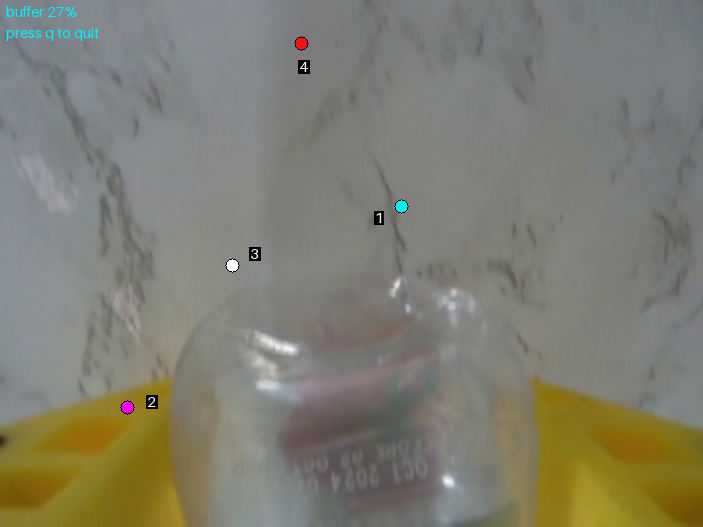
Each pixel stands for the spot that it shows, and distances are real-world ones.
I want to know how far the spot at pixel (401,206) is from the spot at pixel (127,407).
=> I get 6.5 cm.
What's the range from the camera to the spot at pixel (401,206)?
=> Its depth is about 9.3 cm.
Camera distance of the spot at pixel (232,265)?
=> 9.2 cm from the camera.
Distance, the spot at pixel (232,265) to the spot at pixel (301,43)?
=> About 4.6 cm.
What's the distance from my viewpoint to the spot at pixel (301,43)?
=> I'd say 8.1 cm.
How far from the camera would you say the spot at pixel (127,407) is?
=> The camera is 7.4 cm from the spot at pixel (127,407).
